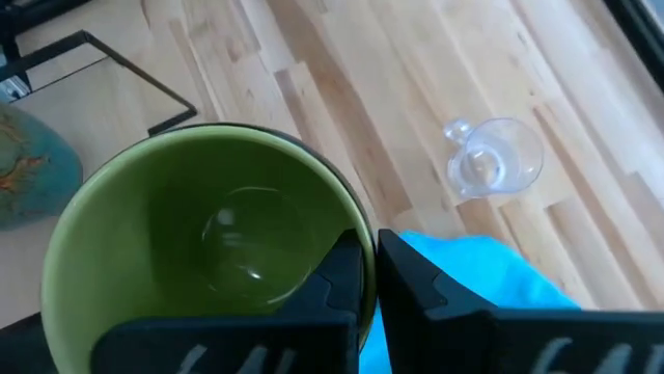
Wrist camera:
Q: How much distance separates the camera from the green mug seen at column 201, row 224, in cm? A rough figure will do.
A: The depth is 14 cm.
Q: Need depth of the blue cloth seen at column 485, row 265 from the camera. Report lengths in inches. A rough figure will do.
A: Close to 14 in.
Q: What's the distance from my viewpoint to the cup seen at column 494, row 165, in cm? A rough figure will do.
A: I'd estimate 40 cm.
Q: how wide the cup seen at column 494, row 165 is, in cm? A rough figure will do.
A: Just about 11 cm.
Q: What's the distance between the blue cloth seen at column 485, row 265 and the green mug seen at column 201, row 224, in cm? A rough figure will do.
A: Roughly 31 cm in a straight line.
